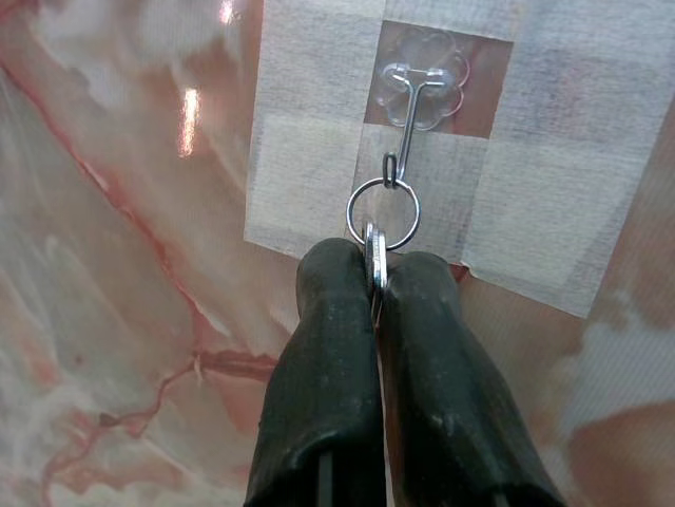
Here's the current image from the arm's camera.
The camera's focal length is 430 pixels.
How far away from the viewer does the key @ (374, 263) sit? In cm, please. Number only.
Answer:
10.8
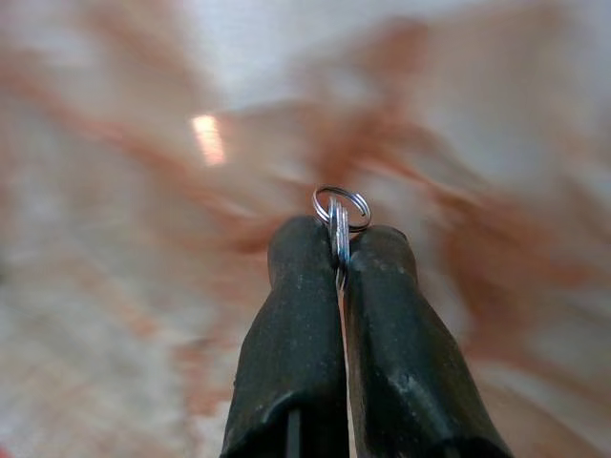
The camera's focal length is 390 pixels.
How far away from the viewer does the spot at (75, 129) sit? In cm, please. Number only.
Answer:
15.3
